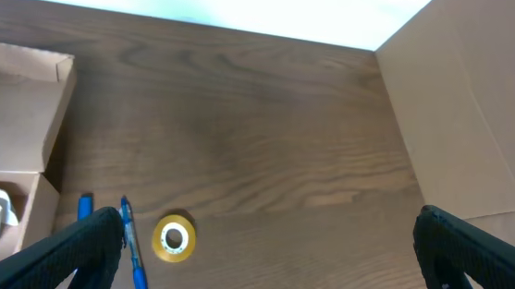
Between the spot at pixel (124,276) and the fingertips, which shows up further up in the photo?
The fingertips.
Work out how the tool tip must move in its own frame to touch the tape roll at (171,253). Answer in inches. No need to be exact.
5 in to the left, 9 in down, 8 in forward.
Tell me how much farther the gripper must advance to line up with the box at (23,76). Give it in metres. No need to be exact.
About 0.27 m.
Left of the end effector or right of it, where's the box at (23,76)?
Left.
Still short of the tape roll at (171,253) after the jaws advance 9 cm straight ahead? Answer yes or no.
Yes.
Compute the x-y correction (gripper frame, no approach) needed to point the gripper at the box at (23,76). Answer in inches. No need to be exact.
11 in to the left, 1 in down.
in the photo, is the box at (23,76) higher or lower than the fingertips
Higher.
